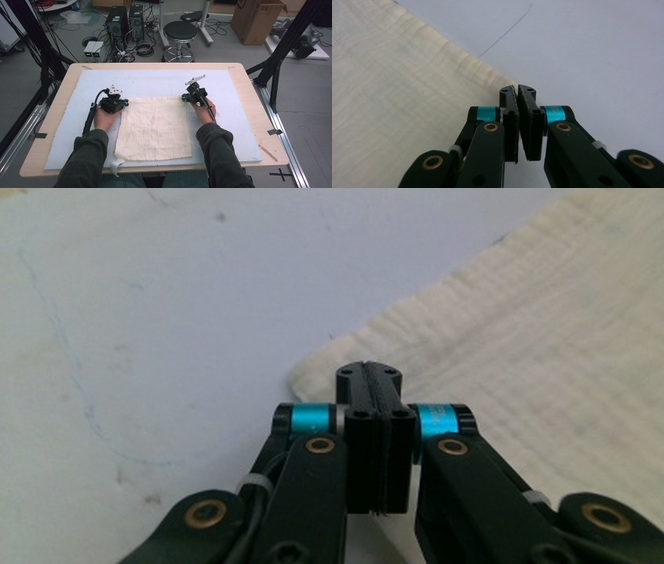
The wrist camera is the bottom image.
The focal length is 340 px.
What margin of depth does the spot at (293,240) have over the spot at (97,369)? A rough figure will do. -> 0.04 meters
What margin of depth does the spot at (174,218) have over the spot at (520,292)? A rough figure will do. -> 0.03 meters
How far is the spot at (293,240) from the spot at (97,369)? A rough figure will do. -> 0.11 meters
